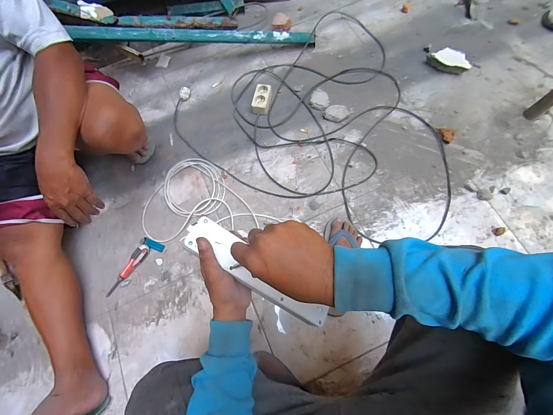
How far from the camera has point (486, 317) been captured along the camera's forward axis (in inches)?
8.21

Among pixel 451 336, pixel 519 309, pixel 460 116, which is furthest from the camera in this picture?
pixel 460 116

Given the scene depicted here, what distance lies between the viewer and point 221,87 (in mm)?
984

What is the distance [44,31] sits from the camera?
0.512m

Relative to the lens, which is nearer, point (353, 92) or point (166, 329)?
point (166, 329)

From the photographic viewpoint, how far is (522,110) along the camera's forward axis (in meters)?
0.894

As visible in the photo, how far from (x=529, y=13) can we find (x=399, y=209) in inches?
42.04

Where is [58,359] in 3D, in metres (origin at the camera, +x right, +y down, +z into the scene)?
(-0.548, 0.382, 0.630)

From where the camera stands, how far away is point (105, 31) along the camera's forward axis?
0.840 metres

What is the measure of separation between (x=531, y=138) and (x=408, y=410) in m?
1.011

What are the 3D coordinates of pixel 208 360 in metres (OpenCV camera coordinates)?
(-0.094, 0.211, 0.345)

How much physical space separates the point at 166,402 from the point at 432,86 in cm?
119.4

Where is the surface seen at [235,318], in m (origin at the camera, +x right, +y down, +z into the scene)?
(-0.061, 0.166, 0.373)

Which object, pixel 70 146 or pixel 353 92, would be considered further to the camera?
pixel 353 92

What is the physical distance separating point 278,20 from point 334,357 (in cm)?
123.7

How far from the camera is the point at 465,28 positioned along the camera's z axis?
1.015 m

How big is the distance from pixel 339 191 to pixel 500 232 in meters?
0.485

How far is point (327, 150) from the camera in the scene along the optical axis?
87.2 cm

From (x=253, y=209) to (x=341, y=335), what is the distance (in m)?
0.448

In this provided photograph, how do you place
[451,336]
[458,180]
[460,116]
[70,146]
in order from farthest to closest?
[460,116] → [458,180] → [70,146] → [451,336]

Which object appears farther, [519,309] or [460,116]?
[460,116]

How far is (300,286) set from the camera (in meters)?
0.247

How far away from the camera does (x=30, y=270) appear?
636 millimetres
